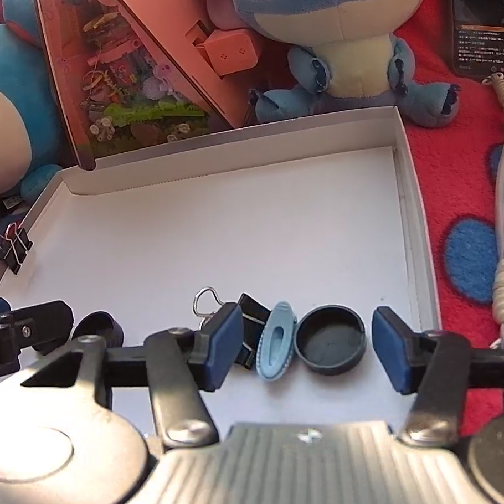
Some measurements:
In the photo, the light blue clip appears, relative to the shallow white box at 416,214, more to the left.
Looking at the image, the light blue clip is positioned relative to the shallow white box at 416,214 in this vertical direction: down.
